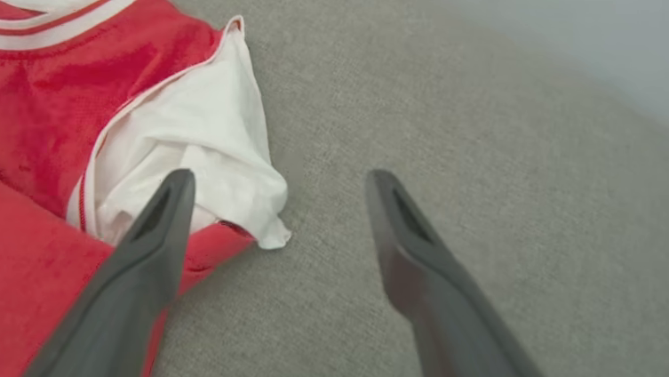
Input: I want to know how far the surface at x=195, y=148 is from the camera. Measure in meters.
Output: roughly 0.171 m
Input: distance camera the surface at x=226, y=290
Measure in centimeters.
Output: roughly 20.1 cm
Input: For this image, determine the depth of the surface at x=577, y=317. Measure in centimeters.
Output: roughly 25.8 cm
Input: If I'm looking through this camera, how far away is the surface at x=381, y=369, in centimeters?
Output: roughly 21.3 cm
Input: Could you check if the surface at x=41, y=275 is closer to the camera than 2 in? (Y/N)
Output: N
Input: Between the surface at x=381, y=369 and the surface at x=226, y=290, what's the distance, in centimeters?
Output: roughly 8.1 cm
